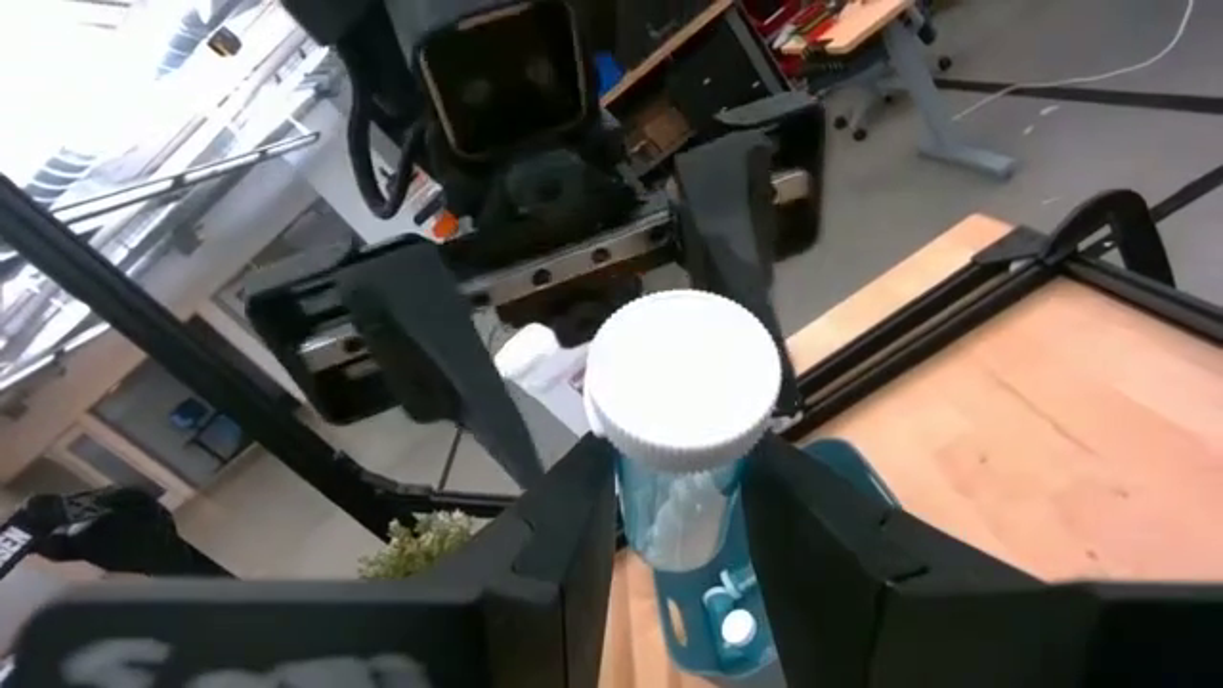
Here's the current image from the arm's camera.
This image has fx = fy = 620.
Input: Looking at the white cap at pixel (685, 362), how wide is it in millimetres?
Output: 25
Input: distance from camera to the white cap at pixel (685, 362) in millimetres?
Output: 82
